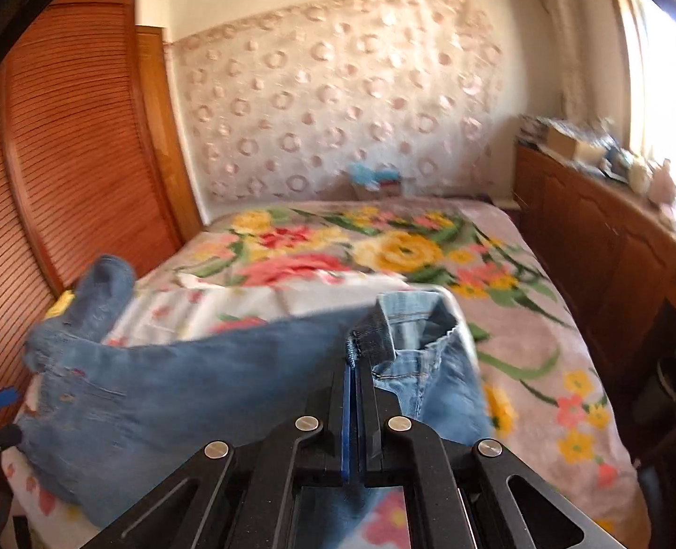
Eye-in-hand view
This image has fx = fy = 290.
1. The point at (569, 230) is how far from the camera?
The point at (569, 230) appears at a camera distance of 107.3 cm.
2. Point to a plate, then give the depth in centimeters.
This image doesn't seem to have a plate in it.
3. Locate a bed and estimate the distance from the camera (centimeters).
(400, 254), 92.1 cm
4. Q: distance between the point at (132, 185) and the point at (228, 247)?
As the crow flies, the point at (132, 185) to the point at (228, 247) is 51.0 cm.
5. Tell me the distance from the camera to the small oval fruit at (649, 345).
I don't see any small oval fruit in this image.
